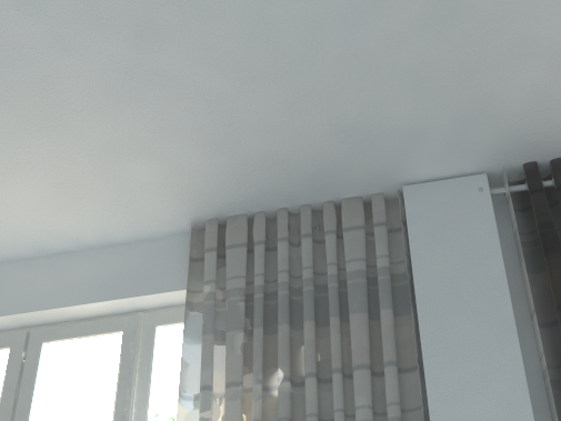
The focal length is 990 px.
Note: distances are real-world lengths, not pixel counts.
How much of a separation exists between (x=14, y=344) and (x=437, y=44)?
2.36m

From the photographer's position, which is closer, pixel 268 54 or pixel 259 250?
pixel 268 54

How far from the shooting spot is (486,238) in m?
4.09

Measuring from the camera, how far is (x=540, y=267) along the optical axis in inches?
160

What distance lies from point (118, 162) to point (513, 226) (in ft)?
5.58

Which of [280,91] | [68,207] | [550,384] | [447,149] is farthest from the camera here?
[68,207]

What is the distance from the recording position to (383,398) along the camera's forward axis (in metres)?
3.86

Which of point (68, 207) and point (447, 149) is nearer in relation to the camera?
point (447, 149)

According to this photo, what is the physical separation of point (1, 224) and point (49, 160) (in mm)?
529

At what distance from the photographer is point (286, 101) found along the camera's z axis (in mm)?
3958

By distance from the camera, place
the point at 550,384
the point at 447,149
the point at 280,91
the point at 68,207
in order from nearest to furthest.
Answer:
the point at 550,384 < the point at 280,91 < the point at 447,149 < the point at 68,207

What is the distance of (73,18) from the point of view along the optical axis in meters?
3.61

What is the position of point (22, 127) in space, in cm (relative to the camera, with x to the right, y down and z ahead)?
(-105, -34, 406)

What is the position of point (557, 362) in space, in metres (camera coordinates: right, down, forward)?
(1.07, 0.59, 3.79)

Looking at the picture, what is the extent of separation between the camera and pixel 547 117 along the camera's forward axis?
4039 mm

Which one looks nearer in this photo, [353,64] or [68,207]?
[353,64]

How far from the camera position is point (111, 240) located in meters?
4.67

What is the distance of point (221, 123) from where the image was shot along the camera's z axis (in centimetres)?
406

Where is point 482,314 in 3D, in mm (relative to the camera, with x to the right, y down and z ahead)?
(796, 410, 3871)

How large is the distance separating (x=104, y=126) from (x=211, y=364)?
107 centimetres

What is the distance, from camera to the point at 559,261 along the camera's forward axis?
12.9 feet

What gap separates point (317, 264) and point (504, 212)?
855 mm

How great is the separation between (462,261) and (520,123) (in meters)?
0.63
